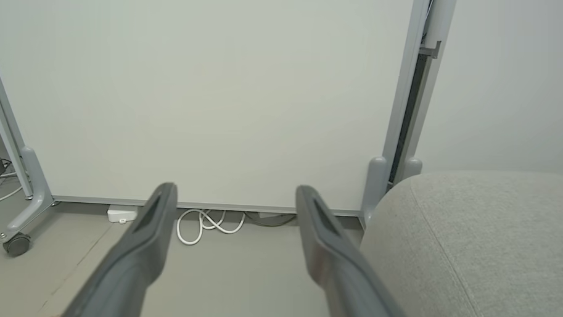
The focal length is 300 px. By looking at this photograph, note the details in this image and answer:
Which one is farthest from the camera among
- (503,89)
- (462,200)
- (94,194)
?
(94,194)

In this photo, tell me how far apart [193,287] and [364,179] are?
49.3cm

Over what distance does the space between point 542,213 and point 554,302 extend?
0.136m

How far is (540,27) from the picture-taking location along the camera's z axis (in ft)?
2.070

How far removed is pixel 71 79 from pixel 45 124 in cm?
16.5

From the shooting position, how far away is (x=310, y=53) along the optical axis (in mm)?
659

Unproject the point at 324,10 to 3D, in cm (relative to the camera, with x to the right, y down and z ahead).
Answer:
(8.0, -29.1, 62.3)

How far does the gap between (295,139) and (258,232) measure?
0.962 feet

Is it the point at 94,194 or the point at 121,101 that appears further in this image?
the point at 94,194

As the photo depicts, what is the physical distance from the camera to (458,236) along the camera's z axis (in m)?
0.348

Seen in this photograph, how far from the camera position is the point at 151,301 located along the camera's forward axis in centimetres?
61.6

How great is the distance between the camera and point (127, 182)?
805 mm

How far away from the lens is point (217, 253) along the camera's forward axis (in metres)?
0.763

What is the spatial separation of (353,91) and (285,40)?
7.29 inches

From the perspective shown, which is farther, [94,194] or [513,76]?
[94,194]

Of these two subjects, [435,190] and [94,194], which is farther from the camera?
[94,194]

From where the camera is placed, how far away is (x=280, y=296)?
659mm

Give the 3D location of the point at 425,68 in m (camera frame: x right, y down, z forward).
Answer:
(0.293, -0.184, 0.675)

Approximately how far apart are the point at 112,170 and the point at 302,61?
580 millimetres

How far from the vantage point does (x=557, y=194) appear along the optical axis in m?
0.398

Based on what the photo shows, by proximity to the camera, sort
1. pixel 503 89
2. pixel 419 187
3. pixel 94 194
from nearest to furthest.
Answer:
pixel 419 187
pixel 503 89
pixel 94 194

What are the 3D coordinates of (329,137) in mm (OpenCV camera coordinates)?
(110, -48, 741)

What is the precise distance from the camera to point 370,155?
0.760 meters
